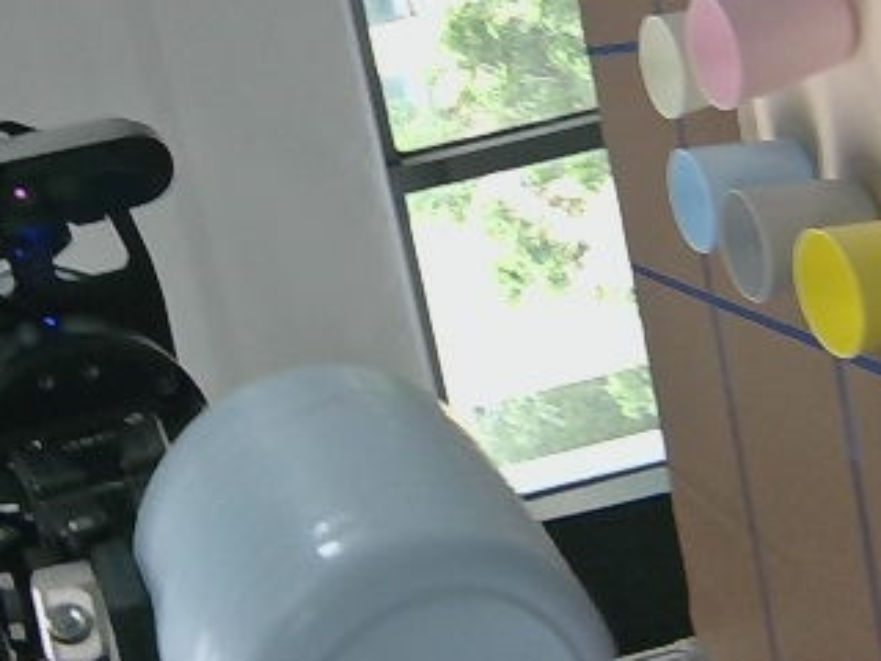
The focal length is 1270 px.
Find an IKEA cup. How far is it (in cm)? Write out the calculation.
Location: (769, 218)
Edges: (724, 265), (836, 180)
Apparent size = √((836 − 724)² + (265 − 180)²) = 141 px
Real size ≈ 10.0 cm
Depth = focal length × real size ÷ apparent size = 1270 × 10.0 ÷ 141 = 90.1 cm
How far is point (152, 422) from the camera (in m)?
0.313
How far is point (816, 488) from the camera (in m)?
1.060
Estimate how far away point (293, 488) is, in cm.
19.3
